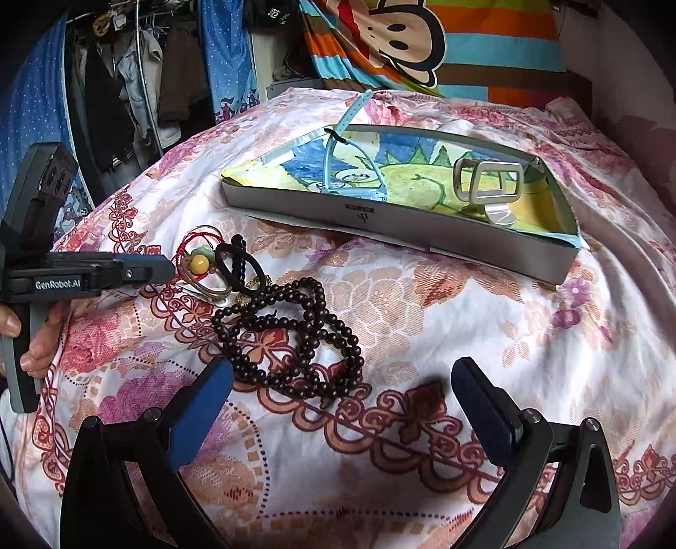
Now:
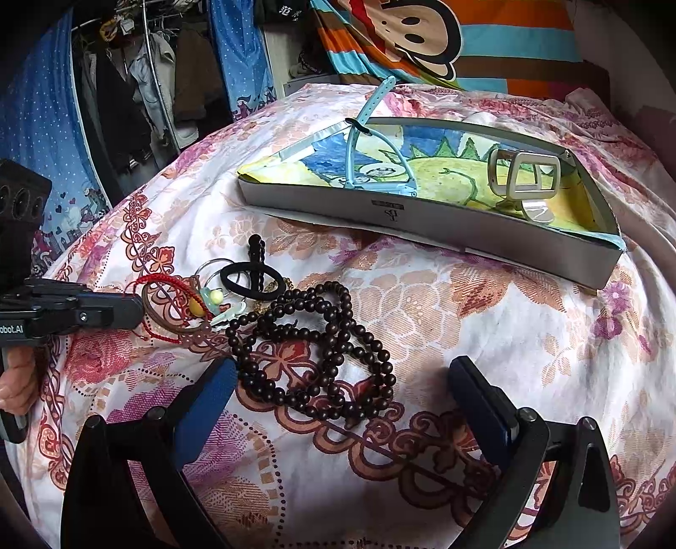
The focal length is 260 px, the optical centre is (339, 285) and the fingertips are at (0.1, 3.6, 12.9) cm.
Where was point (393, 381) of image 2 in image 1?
[362, 363]
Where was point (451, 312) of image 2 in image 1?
[414, 303]
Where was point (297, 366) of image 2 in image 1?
[277, 350]
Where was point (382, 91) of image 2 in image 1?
[364, 99]
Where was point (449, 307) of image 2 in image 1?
[413, 299]
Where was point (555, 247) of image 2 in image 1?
[515, 247]
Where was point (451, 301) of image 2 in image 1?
[414, 293]
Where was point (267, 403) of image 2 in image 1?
[251, 385]
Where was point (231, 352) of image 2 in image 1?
[217, 339]
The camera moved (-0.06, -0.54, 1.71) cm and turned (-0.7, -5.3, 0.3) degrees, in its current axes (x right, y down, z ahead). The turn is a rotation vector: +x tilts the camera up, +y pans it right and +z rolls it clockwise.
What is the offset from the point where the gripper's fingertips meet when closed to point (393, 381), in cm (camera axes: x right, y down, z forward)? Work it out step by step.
Match in image 1: (362, 363)
Lens distortion: too large to triangulate
Estimated depth ≈ 11.1 cm
Right of the camera ≈ 2.5 cm
Down from the camera ≈ 4.4 cm
Offset = (right, down, depth) - fingertips = (2.5, 4.4, 11.1) - (0.1, 3.6, 12.9) = (2.4, 0.8, -1.8) cm
Would closing now pinch that exact spot? maybe
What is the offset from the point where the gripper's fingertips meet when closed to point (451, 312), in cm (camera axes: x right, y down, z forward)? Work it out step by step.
Match in image 1: (414, 303)
Lens distortion: too large to triangulate
Estimated depth ≈ 12.4 cm
Right of the camera ≈ 5.7 cm
Down from the camera ≈ 1.4 cm
Offset = (right, down, depth) - fingertips = (5.7, 1.4, 12.4) - (0.1, 3.6, 12.9) = (5.6, -2.2, -0.5) cm
Would closing now pinch that exact spot? no
